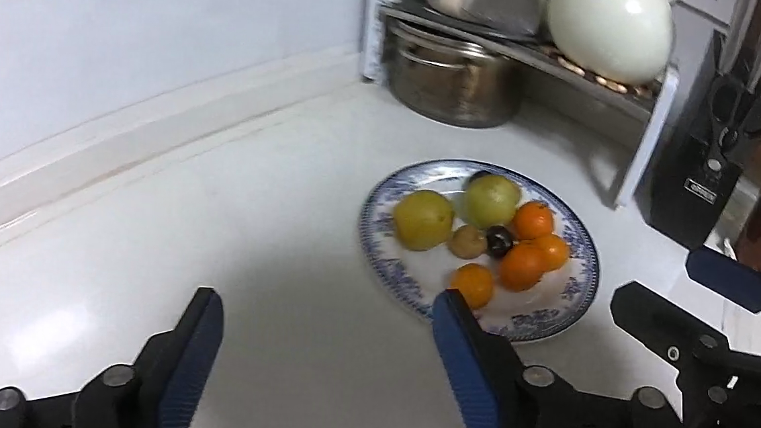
Q: Determine the physical width of the small round fruit at x=424, y=214. [inches] Number only.
A: 1.8
Q: I'd like the distance from the camera to the plate at x=532, y=314. [inches] Number only.
A: 10.5
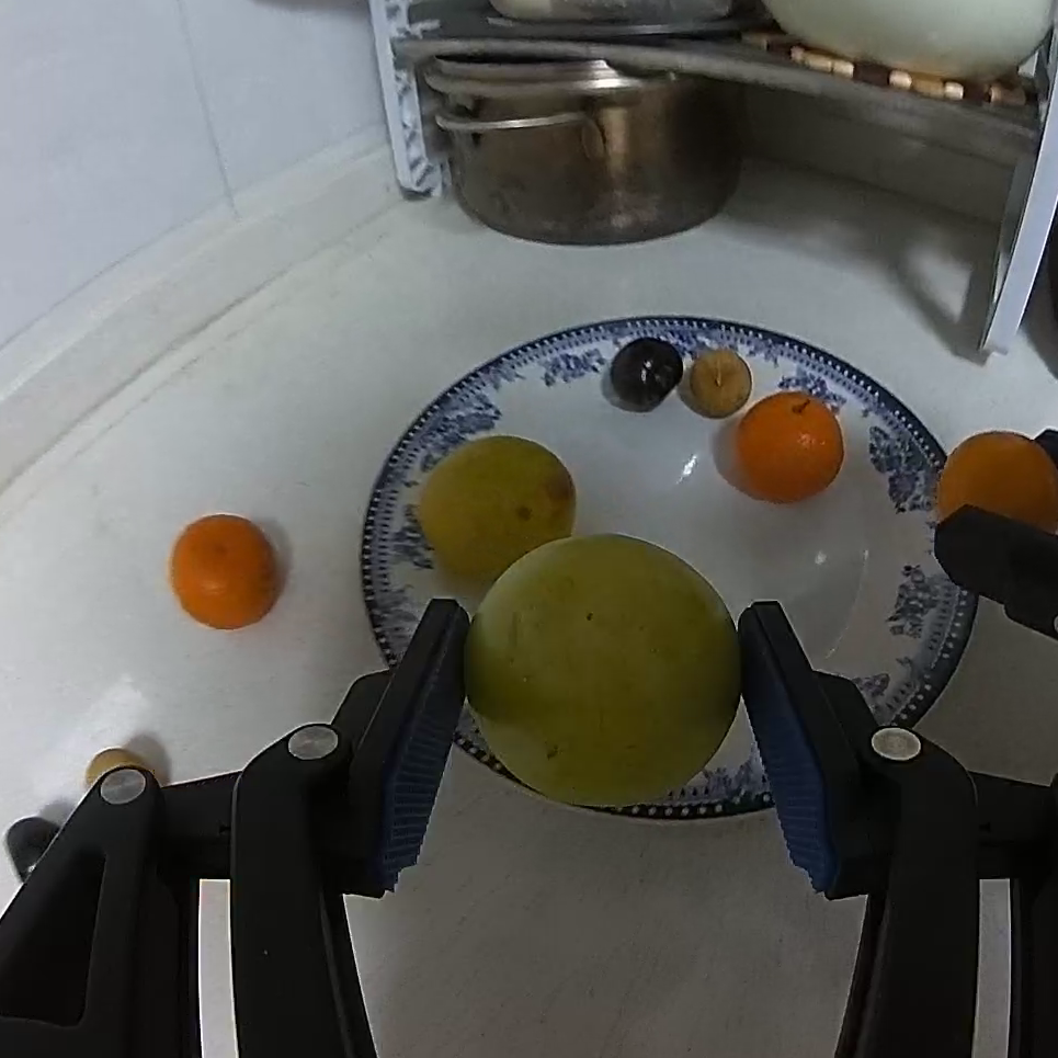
Q: Determine the physical width of the orange at x=789, y=439. [inches] Number only.
A: 1.5
Q: I'd like the distance from the camera to the dark fruit at x=644, y=370. [inches] Number only.
A: 10.5
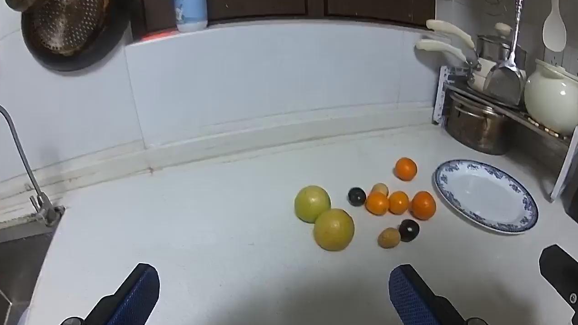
Q: Determine the physical width of the yellow-green fruit at x=334, y=230. [inches] Number only.
A: 1.9
Q: I'd like the distance from the camera to the yellow-green fruit at x=334, y=230. [inches] Number only.
A: 12.1
